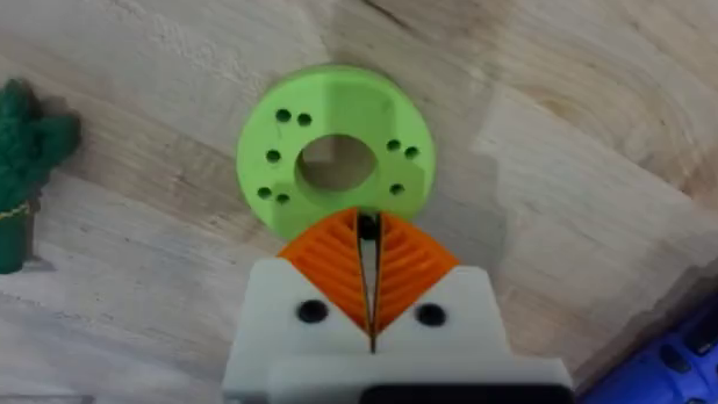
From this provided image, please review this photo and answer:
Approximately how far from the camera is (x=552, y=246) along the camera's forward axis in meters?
0.239

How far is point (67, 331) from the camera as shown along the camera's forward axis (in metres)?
0.254

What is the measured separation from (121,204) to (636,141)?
0.258 m

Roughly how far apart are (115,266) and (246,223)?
78 millimetres

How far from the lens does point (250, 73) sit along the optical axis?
0.608ft

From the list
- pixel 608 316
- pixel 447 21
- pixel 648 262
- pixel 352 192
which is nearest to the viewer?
pixel 447 21

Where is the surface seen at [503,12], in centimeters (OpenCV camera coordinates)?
(6.1, -8.0, 17.7)

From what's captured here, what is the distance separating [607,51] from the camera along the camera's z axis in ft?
0.612

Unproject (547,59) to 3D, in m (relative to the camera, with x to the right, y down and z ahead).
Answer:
(0.084, -0.063, 0.187)

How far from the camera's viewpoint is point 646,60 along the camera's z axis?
189 millimetres

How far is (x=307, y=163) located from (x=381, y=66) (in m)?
0.057

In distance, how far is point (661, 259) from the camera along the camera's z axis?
0.809ft

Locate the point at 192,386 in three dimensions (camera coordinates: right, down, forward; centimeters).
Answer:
(-11.0, 12.2, 28.3)

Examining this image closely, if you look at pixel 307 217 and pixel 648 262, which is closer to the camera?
pixel 307 217

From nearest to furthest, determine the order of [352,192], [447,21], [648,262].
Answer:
[447,21]
[352,192]
[648,262]

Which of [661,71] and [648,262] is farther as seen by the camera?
[648,262]

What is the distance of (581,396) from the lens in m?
0.301

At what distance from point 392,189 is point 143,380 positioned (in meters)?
0.212

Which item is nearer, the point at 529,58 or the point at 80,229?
the point at 529,58

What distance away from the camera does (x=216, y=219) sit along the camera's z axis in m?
0.221

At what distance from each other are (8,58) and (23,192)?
57 mm

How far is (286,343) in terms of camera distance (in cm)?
13.0

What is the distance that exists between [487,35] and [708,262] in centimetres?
19.8
